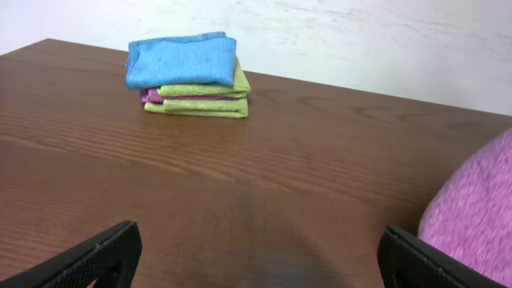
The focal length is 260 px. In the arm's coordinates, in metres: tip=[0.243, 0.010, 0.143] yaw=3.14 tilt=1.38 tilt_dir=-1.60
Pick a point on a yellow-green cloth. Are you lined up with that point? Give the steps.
Yellow-green cloth: at (216, 108)
Going straight down, the gripper lands: below the image
Offset right in the image ≈ -0.050 m
Offset up in the image ≈ 0.322 m
Image right, in the arm's axes = (cos(yaw), sin(yaw)) = (cos(3.14), sin(3.14)) = (-1.000, 0.002)
Image up, in the arm's axes = (-sin(yaw), cos(yaw)) = (-0.002, -1.000)
Move = offset right · image right + offset up · image up = -0.050 · (-1.000, 0.002) + 0.322 · (-0.002, -1.000) = (0.049, -0.322) m
Target = tip + move = (0.243, 0.010) + (0.049, -0.322) = (0.292, -0.312) m
Distance to move = √(0.049² + (-0.322)²) = 0.326 m
Lined up (within 0.02 m)? 0.326 ≥ 0.02, so no
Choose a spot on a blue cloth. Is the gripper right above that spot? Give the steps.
Blue cloth: at (189, 59)
Going straight down, the gripper lands: below the image
Offset right in the image ≈ -0.099 m
Offset up in the image ≈ 0.351 m
Image right, in the arm's axes = (cos(yaw), sin(yaw)) = (cos(3.14), sin(3.14)) = (-1.000, 0.002)
Image up, in the arm's axes = (-sin(yaw), cos(yaw)) = (-0.002, -1.000)
Move = offset right · image right + offset up · image up = -0.099 · (-1.000, 0.002) + 0.351 · (-0.002, -1.000) = (0.098, -0.351) m
Target = tip + move = (0.243, 0.010) + (0.098, -0.351) = (0.341, -0.341) m
Distance to move = √(0.098² + (-0.351)²) = 0.364 m
Lined up (within 0.02 m)? 0.364 ≥ 0.02, so no
